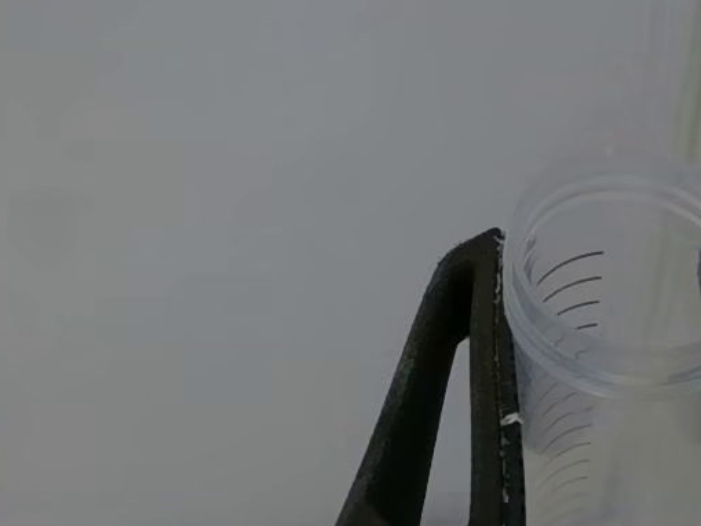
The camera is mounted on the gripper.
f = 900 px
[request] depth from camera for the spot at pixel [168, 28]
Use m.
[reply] Roughly 0.303 metres from the viewpoint.
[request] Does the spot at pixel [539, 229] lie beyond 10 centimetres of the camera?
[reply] yes
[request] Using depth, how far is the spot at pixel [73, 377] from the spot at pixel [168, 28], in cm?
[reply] Just about 14.6 centimetres.
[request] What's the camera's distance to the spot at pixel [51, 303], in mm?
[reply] The depth is 354 millimetres.
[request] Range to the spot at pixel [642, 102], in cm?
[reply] It's 33.2 centimetres away.
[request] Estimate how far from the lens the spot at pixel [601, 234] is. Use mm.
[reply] Somewhere near 166 millimetres.
